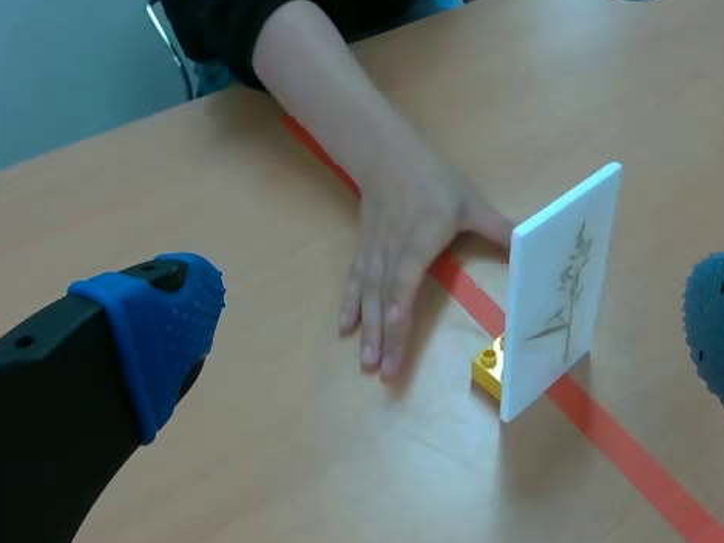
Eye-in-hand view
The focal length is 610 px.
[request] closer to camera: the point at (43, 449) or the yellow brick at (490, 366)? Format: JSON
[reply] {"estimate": "point at (43, 449)"}
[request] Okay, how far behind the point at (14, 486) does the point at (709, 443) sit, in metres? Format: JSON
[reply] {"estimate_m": 0.253}
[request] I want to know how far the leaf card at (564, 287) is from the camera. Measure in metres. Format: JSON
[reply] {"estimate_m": 0.306}
